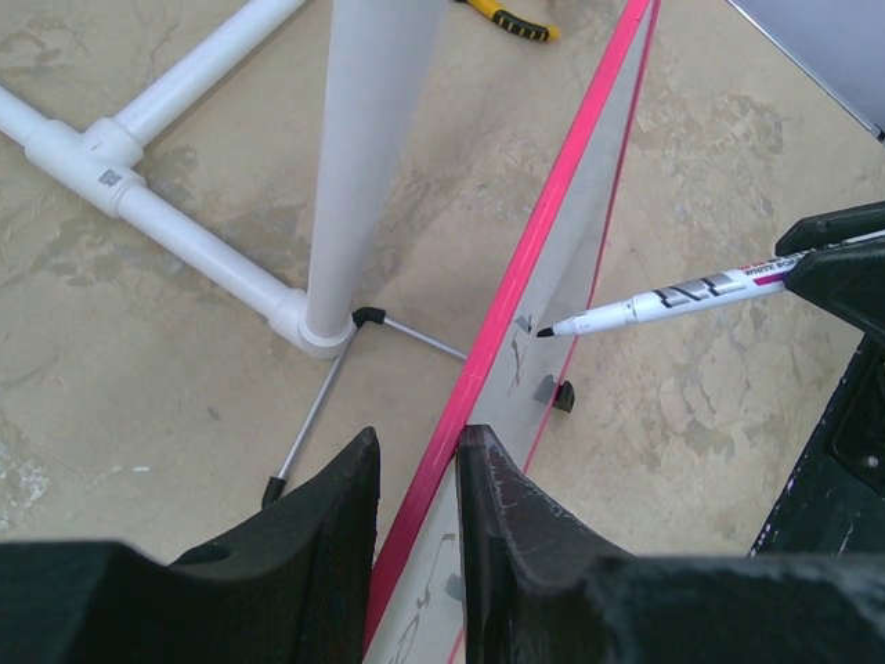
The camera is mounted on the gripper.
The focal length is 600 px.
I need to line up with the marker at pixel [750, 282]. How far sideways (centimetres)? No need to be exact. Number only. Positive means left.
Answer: -10
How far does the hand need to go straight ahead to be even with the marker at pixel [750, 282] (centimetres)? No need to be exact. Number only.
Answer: 5
